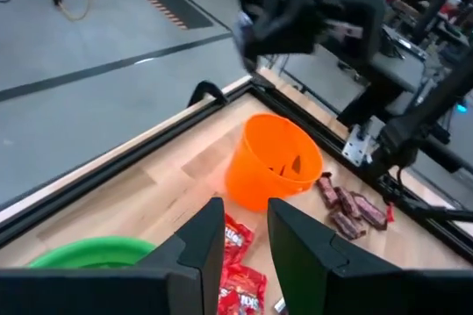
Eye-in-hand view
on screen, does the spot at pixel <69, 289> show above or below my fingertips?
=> In the photo, the spot at pixel <69, 289> is below the fingertips.
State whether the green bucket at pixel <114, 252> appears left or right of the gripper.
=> Looks like left.
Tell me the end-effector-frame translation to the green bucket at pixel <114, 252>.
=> Go 103 mm left, 104 mm down and 107 mm forward.
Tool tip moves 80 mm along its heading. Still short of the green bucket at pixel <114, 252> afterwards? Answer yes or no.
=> Yes.
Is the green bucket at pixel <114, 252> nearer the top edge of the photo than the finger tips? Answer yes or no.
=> No.
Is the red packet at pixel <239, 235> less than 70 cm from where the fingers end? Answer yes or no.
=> Yes.
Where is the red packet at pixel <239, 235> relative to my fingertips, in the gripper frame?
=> Using the gripper's own axes, the move from the fingertips to the red packet at pixel <239, 235> is 17 mm right, 204 mm down and 276 mm forward.
